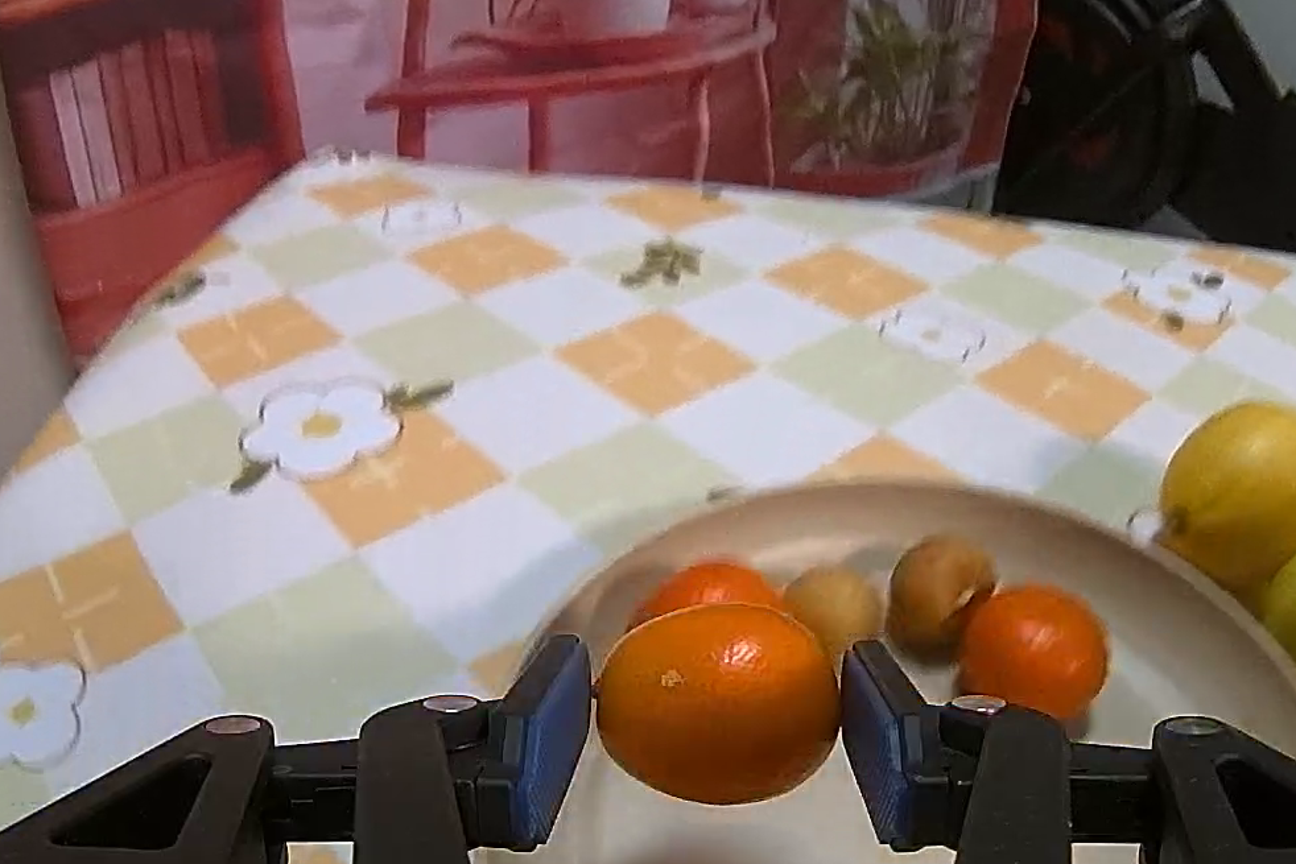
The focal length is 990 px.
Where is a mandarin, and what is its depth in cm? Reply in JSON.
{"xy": [721, 701], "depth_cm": 13.9}
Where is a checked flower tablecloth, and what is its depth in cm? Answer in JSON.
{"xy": [599, 355], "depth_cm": 36.7}
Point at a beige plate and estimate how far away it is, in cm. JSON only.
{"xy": [1193, 606], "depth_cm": 24.0}
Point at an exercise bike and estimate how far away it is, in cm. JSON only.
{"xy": [1263, 158], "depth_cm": 116.1}
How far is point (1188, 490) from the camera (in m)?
0.26
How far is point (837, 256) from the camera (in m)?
0.45
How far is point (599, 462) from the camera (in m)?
0.32
